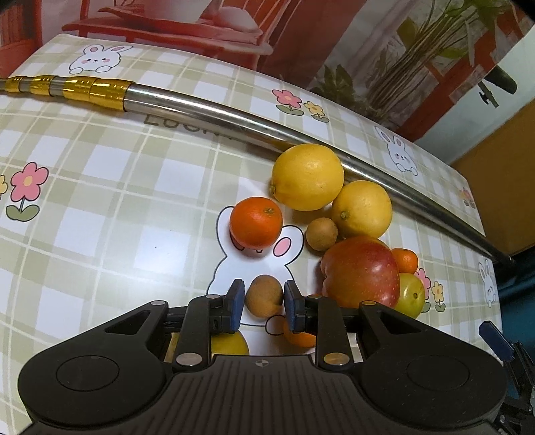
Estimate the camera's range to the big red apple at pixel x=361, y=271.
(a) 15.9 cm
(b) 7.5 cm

(a) 15.9 cm

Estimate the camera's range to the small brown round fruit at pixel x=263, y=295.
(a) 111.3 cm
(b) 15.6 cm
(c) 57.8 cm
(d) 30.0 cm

(b) 15.6 cm

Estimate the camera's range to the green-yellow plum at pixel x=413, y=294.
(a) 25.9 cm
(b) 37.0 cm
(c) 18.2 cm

(c) 18.2 cm

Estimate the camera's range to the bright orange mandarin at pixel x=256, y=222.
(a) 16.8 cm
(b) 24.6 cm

(a) 16.8 cm

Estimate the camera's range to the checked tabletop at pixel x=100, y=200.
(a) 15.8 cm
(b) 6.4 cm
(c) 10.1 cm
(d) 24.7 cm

(a) 15.8 cm

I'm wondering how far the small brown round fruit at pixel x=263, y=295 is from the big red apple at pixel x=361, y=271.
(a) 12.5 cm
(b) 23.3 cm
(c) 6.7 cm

(c) 6.7 cm

